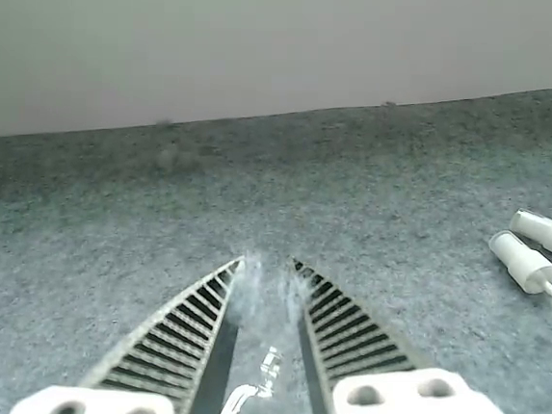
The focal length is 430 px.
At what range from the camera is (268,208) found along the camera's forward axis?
351 millimetres

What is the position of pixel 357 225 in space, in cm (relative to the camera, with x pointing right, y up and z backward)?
(6.2, -1.4, -33.1)

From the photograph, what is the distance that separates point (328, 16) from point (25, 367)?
379 millimetres

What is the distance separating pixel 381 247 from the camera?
0.311 meters

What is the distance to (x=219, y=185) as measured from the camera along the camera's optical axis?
0.378 meters

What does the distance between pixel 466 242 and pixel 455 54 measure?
0.813 ft

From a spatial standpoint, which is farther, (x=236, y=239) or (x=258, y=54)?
(x=258, y=54)

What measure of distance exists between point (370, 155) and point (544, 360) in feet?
0.733

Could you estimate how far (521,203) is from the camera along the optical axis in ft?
1.141

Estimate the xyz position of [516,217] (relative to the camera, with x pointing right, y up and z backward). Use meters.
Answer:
(0.172, -0.007, -0.315)

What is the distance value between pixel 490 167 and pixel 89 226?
1.130 ft

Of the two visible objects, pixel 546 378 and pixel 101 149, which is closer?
pixel 546 378

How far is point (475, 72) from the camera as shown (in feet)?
1.581

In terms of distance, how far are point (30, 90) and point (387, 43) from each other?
0.362m

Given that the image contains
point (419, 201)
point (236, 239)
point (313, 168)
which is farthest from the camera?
point (313, 168)

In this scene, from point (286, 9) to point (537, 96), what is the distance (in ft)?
1.008

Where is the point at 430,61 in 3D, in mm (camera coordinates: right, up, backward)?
(165, 157, -466)

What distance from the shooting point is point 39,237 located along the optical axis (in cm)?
32.9

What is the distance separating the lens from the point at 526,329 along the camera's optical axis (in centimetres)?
25.4

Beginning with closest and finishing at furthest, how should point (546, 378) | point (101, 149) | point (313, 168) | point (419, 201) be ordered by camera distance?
point (546, 378) → point (419, 201) → point (313, 168) → point (101, 149)

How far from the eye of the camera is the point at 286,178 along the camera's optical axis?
1.258 feet

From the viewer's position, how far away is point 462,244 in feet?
1.024

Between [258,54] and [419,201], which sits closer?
[419,201]
